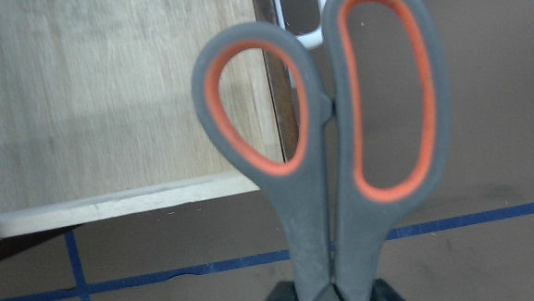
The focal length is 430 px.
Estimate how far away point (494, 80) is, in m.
0.378
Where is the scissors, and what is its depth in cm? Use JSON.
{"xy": [334, 287], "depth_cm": 14.7}
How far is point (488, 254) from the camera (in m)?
0.391
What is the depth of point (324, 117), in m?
0.137
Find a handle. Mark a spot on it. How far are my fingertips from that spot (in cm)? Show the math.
Where the fingertips would meet: at (330, 300), depth ≈ 16.0 cm
Handle: at (368, 209), depth ≈ 13.4 cm
Ahead = object depth - fingertip depth = 13.4 - 16.0 = -2.6 cm
Right of the fingertips ≈ 1.0 cm
Down from the fingertips ≈ -3.8 cm
Total distance = √(ahead² + right² + down²) = √((-2.6)² + 1.0² + (-3.8)²) = 4.7 cm
